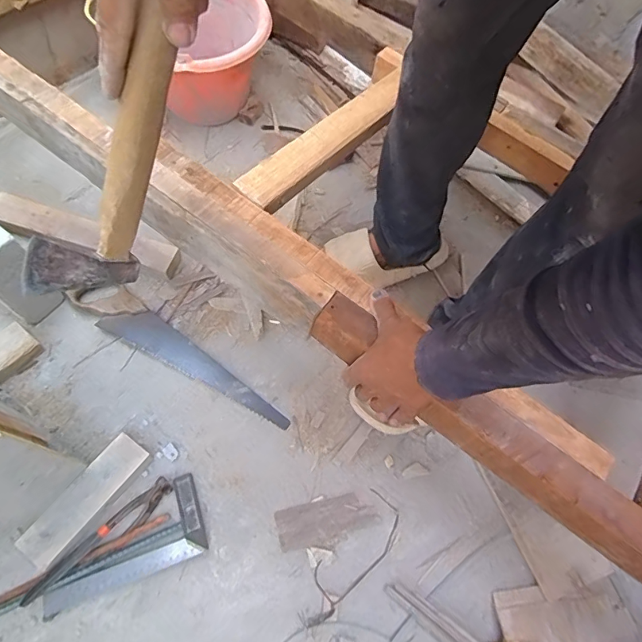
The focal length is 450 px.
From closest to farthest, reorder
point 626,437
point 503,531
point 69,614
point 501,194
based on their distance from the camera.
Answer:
1. point 69,614
2. point 503,531
3. point 626,437
4. point 501,194

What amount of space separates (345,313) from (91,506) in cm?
46.5

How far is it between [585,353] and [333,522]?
20.77 inches

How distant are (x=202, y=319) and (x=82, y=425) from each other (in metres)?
0.258

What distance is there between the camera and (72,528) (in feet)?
2.082

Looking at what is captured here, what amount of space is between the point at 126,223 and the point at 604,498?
55.8 centimetres

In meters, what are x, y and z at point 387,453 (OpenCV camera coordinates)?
(0.112, 0.223, 0.759)

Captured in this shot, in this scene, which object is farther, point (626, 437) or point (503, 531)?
point (626, 437)

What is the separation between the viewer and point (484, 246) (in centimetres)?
94.8

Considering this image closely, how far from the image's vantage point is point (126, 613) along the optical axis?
63.4 centimetres

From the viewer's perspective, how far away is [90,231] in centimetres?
82.6

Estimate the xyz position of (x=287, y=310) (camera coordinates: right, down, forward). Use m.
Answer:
(-0.042, -0.013, 0.567)

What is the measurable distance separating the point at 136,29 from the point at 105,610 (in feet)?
2.315

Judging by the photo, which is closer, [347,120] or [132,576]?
[132,576]

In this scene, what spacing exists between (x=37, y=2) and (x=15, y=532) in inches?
35.31

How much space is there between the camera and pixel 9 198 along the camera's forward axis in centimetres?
84.4

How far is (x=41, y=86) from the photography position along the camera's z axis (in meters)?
0.630

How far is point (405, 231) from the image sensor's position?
765mm

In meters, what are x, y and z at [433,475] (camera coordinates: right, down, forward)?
(0.186, 0.255, 0.748)

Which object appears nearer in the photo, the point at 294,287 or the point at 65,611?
the point at 294,287

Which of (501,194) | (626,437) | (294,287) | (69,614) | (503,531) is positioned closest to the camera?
(294,287)

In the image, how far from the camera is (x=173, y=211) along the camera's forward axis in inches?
22.35

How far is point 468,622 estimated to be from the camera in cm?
66.4
